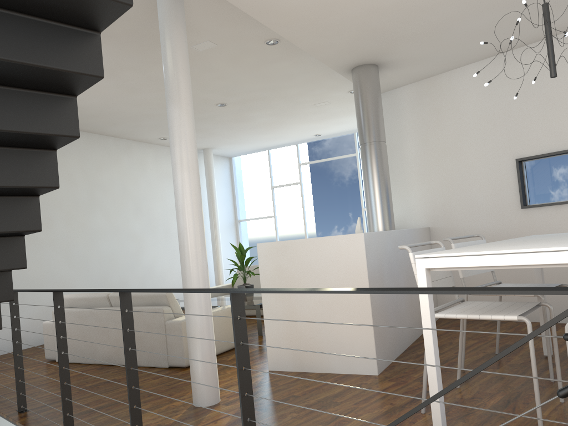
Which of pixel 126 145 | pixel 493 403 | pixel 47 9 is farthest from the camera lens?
pixel 126 145

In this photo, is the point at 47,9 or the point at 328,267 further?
the point at 328,267

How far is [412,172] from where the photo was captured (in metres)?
4.65

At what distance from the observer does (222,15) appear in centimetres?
333

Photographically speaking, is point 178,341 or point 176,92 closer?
point 176,92

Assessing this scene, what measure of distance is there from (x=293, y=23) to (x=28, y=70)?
73.5 inches

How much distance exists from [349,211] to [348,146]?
101cm

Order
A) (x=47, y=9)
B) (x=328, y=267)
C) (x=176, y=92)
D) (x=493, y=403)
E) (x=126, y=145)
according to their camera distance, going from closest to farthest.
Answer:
(x=47, y=9), (x=493, y=403), (x=176, y=92), (x=328, y=267), (x=126, y=145)

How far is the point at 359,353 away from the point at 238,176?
19.9 feet

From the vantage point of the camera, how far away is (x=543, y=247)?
169cm

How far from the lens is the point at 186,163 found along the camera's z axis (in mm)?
2671

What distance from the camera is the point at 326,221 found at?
7861mm

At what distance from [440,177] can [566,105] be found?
44.6 inches

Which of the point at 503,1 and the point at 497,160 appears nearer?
the point at 503,1

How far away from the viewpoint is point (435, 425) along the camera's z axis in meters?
1.96

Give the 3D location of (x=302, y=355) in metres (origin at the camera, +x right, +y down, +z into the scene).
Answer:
(0.12, 0.82, 3.13)

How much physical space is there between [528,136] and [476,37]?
90 centimetres

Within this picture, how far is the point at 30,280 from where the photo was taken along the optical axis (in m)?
5.18

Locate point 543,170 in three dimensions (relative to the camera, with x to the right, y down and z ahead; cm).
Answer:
(208, -44, 393)

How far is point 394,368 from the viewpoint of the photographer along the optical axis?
3.01m

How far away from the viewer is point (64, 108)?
1926mm

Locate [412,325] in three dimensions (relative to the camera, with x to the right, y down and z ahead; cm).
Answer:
(96, 74, 368)

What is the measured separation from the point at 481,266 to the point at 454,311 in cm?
48
